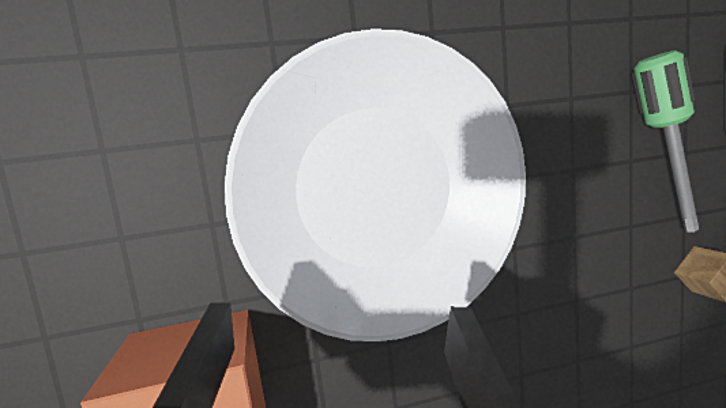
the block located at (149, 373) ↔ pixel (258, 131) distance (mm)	115
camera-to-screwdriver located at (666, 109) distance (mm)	245
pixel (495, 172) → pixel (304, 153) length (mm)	106
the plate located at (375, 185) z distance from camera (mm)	223
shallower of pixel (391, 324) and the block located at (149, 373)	block located at (149, 373)
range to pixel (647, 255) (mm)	283
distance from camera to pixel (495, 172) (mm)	226
